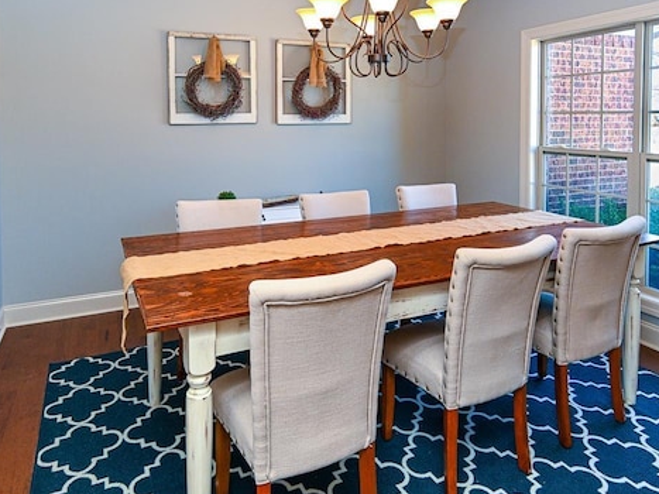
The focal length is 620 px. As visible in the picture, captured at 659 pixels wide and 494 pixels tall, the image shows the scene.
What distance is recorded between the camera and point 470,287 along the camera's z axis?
2.02 meters

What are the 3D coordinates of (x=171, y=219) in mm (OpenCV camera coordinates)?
(-1126, -197, 4493)

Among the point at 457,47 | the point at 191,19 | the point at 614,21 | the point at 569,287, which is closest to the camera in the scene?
the point at 569,287

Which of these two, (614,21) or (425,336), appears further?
(614,21)

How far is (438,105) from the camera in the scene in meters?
5.39

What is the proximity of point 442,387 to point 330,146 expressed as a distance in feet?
10.2

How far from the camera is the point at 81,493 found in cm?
229

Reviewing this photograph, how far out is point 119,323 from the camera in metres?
4.18

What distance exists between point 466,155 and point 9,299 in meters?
3.59

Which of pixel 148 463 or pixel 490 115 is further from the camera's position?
pixel 490 115

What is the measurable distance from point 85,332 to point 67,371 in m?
0.67

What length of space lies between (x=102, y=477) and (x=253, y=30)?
3.29m

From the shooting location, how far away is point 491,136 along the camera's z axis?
16.0 feet

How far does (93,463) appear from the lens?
2.48 m

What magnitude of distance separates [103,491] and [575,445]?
184 centimetres

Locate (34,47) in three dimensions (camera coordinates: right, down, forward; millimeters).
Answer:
(-1856, -1259, 3990)

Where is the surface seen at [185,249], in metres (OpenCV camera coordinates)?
(-0.60, 0.01, 2.63)

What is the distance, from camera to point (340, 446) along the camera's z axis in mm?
1864

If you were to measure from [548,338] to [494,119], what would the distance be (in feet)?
8.84

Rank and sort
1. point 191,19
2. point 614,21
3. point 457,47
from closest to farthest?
point 614,21
point 191,19
point 457,47

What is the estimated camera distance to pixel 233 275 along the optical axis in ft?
7.15

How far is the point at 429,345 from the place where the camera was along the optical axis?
2.37m

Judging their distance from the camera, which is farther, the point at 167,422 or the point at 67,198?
the point at 67,198
